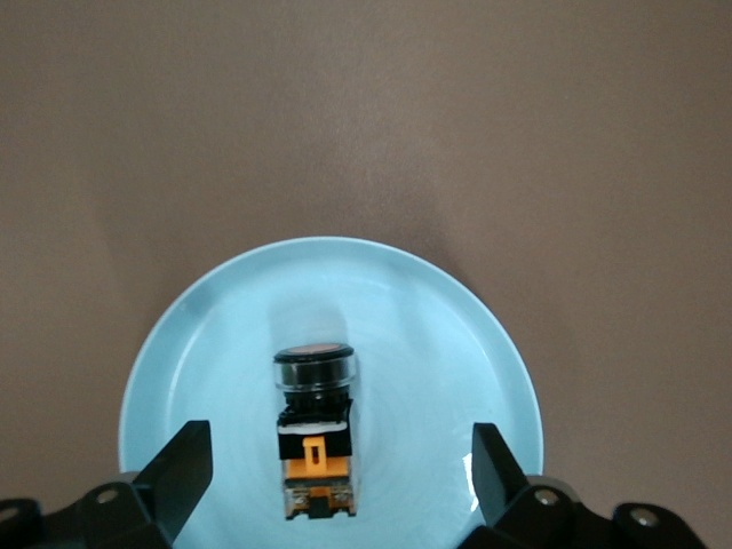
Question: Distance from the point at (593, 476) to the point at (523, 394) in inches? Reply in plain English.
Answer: Around 2.4 inches, point to point.

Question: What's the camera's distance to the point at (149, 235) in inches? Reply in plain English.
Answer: Maybe 8.4 inches.

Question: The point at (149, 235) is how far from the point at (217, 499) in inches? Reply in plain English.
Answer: Around 5.2 inches, point to point.

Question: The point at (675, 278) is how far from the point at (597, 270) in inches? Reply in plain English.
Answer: Around 1.4 inches, point to point.

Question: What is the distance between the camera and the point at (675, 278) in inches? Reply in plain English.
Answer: Somewhere near 8.1 inches.

